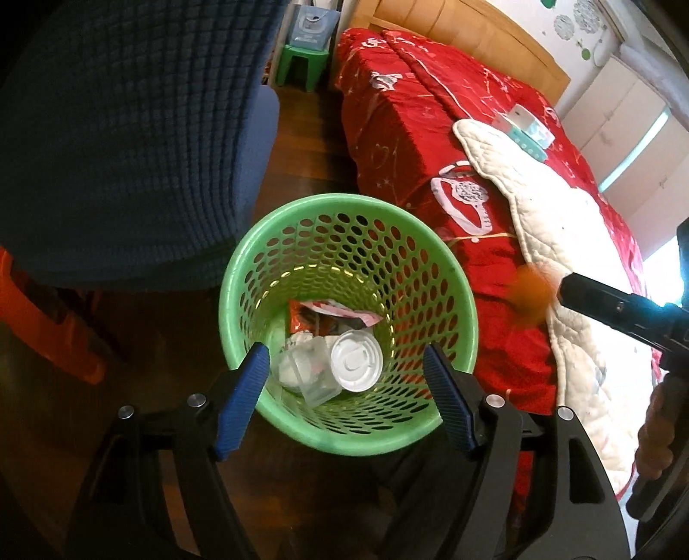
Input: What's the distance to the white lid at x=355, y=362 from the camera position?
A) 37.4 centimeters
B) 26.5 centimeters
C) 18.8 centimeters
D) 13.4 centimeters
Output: A
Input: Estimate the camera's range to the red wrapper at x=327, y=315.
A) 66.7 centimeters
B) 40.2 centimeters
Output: B
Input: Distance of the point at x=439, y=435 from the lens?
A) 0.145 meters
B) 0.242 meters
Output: B
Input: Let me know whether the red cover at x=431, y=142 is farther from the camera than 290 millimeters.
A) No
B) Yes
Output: B
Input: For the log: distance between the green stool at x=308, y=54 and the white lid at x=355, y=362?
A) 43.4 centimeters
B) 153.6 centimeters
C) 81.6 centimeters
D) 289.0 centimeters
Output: B
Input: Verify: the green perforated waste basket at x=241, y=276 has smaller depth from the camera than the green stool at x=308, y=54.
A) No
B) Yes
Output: B
